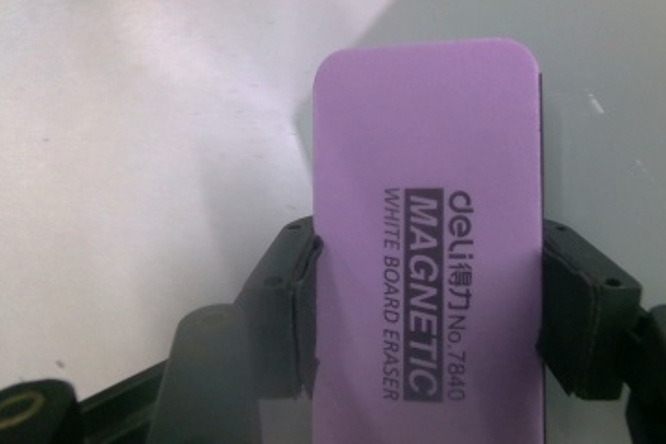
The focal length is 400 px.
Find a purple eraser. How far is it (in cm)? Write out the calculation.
Pixel: (428, 174)
Opposite edges: (324, 241), (541, 241)
Apparent span = 541 - 324 = 217 px
Real span ≈ 4.5 cm
Depth = focal length * real span / apparent span = 400 * 4.5 / 217 = 8.3 cm
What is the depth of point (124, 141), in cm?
14.3
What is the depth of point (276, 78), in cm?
18.4
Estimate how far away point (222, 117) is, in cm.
16.3
